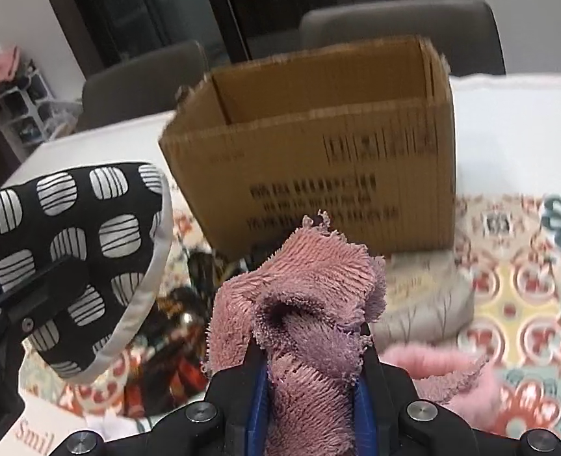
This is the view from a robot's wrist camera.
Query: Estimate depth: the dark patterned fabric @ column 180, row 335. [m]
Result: 0.343 m
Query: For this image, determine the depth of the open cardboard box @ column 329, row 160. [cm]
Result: 29.1 cm
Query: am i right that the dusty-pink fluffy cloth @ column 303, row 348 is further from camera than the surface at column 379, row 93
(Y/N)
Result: N
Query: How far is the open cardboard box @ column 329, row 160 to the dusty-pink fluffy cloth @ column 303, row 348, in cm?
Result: 20.9 cm
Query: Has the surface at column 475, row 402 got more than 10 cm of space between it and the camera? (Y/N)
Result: Y
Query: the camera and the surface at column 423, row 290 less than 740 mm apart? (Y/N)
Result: Y
